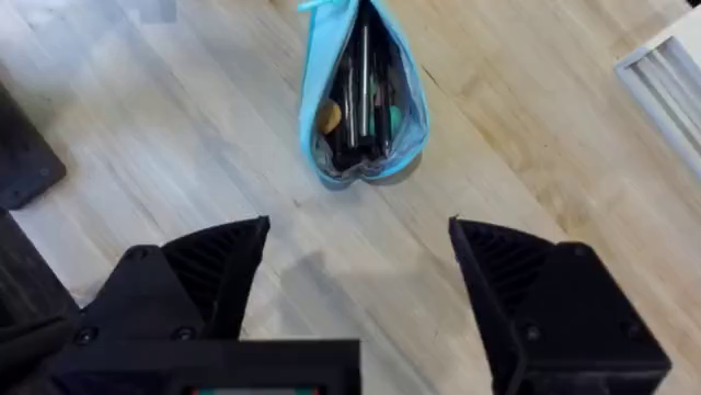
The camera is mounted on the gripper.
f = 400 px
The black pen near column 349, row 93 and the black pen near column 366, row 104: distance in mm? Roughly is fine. 21 mm
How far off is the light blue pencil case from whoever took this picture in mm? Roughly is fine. 393 mm
